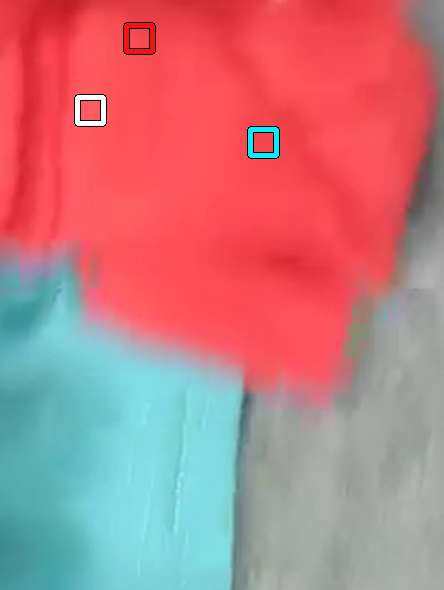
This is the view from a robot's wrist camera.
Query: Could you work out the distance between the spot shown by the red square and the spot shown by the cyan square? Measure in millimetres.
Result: 23mm
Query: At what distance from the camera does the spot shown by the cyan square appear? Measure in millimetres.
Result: 151mm
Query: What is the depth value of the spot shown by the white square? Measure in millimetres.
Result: 142mm
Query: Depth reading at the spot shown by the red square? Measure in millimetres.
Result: 144mm
